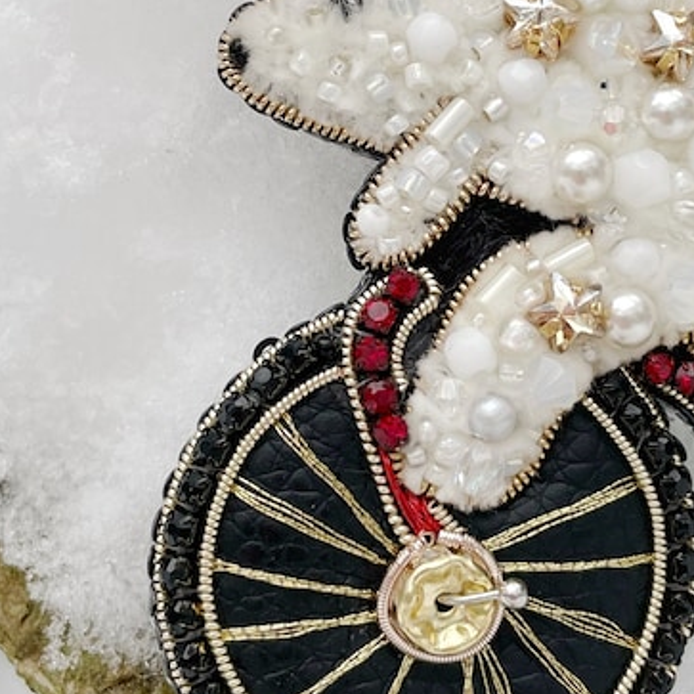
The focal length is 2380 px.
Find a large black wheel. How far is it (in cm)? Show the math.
Position in the image: (421, 610)
Edges: (153, 568), (683, 645)
Span in the image = sqrt((683 - 153)**2 + (645 - 568)**2) = 536 px
Actual span ~ 3.9 cm
Distance from the camera = focal length * actual span / span in the image = 2380 * 3.9 / 536 = 17.3 cm
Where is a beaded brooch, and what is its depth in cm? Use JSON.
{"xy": [528, 373], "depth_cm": 17.3}
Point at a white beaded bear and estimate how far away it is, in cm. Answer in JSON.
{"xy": [587, 138], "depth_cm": 17.4}
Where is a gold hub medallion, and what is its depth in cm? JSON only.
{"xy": [442, 597], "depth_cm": 17.3}
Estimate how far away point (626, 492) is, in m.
0.18
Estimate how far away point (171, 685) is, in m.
0.17
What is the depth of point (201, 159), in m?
0.18
